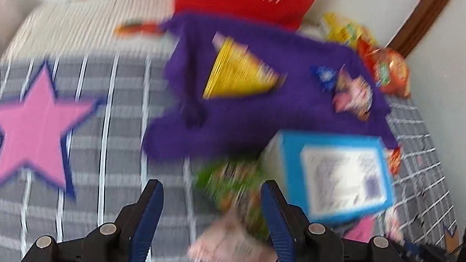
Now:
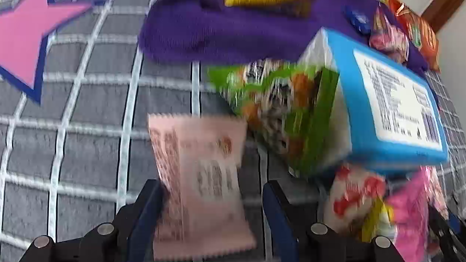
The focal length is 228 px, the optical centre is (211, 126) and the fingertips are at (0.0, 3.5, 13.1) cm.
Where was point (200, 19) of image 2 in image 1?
[187, 135]
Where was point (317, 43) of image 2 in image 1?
[273, 145]
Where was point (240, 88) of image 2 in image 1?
[219, 186]
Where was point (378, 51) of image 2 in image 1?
[337, 115]
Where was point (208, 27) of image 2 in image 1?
[192, 142]
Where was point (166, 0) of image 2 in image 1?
[159, 123]
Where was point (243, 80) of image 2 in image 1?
[220, 180]
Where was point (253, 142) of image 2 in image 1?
[231, 217]
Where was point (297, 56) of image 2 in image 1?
[260, 151]
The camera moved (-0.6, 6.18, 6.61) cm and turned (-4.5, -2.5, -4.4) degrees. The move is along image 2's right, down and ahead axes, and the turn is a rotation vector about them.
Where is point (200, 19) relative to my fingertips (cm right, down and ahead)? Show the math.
Match in image 1: (187, 135)
Lens distortion: too large to triangulate
Estimated depth ≈ 13.9 cm
Right of the camera ≈ -0.7 cm
Down from the camera ≈ -7.1 cm
Offset = (right, down, depth) - fingertips = (-0.7, -7.1, 13.9) - (0.0, 3.5, 13.1) = (-0.7, -10.6, 0.8) cm
Is that point where the fingertips would close? no
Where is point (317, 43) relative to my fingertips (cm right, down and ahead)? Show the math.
Match in image 1: (273, 145)
Lens distortion: too large to triangulate
Estimated depth ≈ 13.6 cm
Right of the camera ≈ 7.2 cm
Down from the camera ≈ -5.7 cm
Offset = (right, down, depth) - fingertips = (7.2, -5.7, 13.6) - (0.0, 3.5, 13.1) = (7.2, -9.2, 0.5) cm
Is that point where the fingertips would close? no
